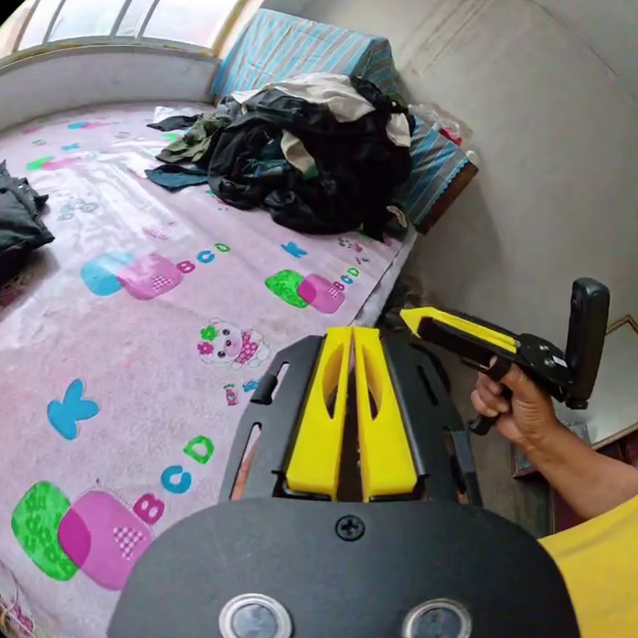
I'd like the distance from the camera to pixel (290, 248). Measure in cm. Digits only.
82.7
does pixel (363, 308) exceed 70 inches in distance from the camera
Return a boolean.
false
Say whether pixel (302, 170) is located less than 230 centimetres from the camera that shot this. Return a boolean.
true
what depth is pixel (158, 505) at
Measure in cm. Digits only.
27.5
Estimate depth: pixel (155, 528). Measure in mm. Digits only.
250
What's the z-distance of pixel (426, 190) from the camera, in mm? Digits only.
1581
